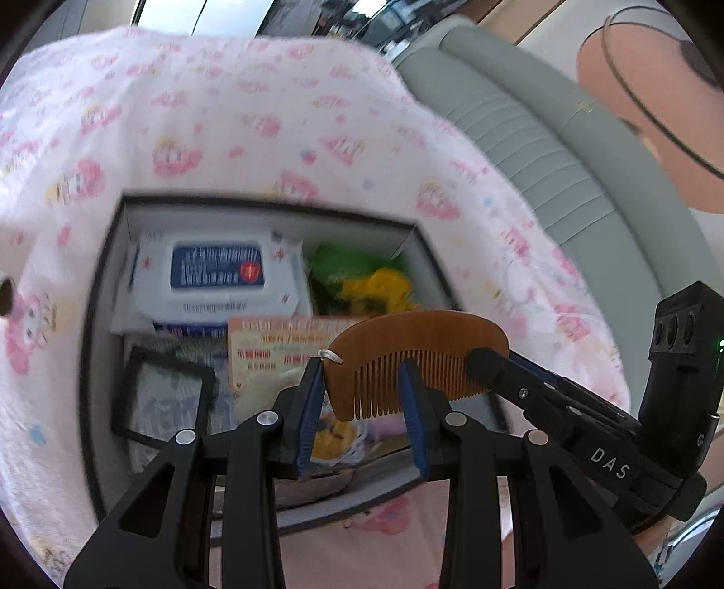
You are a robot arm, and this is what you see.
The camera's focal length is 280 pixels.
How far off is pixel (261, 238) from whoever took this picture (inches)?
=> 9.0 inches.
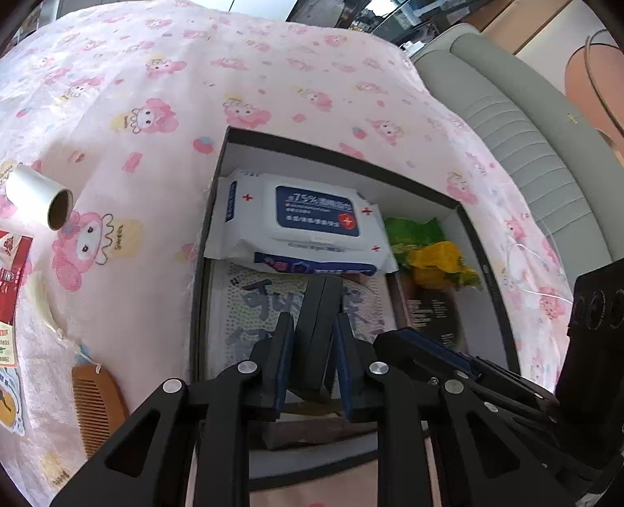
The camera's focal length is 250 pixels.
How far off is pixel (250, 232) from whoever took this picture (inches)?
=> 7.0 inches.
